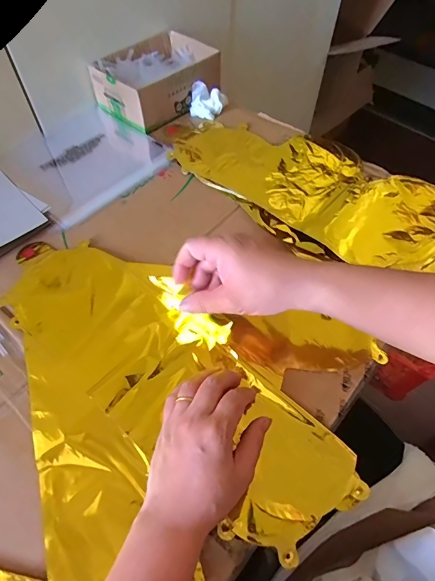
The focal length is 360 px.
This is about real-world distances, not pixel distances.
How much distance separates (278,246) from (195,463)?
261mm

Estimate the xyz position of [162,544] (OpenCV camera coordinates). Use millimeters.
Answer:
(-38, 174, 250)

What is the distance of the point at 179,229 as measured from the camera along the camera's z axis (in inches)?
18.39

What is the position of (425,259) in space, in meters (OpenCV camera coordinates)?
(0.262, -0.039, 0.458)

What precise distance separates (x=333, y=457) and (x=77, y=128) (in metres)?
0.70

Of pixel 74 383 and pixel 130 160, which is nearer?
pixel 74 383

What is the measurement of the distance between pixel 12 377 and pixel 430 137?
7.241ft

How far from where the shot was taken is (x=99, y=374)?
365 millimetres

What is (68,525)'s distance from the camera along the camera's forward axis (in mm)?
296

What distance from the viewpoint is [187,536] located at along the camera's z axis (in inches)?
10.10

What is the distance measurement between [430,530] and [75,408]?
1.092 feet

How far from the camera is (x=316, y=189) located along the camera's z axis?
0.52 metres

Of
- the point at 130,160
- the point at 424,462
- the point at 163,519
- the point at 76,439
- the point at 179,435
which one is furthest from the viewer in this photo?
the point at 130,160

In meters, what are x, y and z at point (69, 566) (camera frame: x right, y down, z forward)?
(-0.114, 0.212, 0.280)

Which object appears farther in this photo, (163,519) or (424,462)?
(424,462)

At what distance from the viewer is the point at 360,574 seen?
338mm

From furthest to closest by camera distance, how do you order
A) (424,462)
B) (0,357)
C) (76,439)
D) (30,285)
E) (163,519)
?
(424,462) > (30,285) > (0,357) > (76,439) > (163,519)

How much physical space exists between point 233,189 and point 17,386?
35.9cm

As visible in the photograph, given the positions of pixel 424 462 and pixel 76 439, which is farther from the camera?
pixel 424 462

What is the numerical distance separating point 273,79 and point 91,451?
1446 millimetres

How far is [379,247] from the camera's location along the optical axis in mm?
459

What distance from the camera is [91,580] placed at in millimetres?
276

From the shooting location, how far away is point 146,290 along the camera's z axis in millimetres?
416
